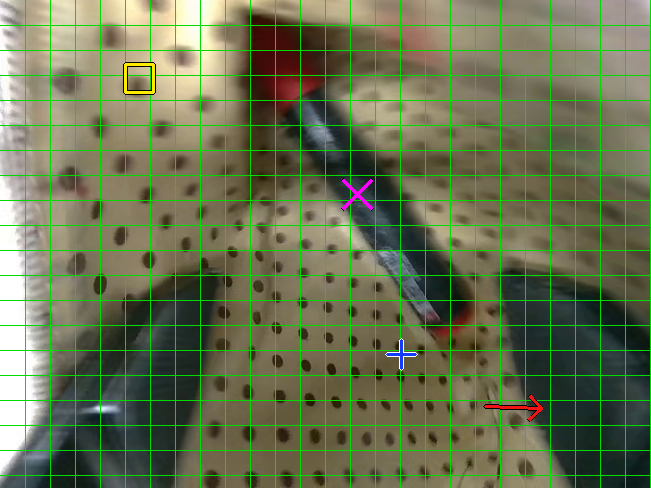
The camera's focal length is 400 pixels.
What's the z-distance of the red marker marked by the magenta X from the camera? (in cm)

Its depth is about 12.0 cm.

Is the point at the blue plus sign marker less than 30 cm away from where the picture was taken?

yes

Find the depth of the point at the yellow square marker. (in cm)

Depth: 7.6 cm.

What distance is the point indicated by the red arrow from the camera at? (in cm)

Its depth is about 8.2 cm.

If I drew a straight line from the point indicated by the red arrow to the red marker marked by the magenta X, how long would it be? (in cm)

Approximately 7.1 cm.

